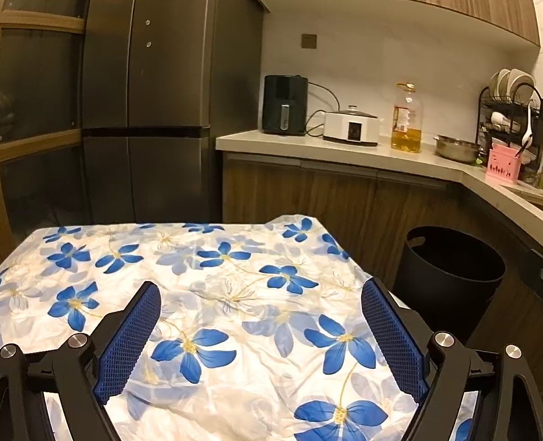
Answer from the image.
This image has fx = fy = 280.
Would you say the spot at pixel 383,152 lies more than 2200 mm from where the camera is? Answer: No.
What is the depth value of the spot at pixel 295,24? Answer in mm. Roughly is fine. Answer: 1301
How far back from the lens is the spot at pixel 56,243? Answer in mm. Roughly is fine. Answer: 476
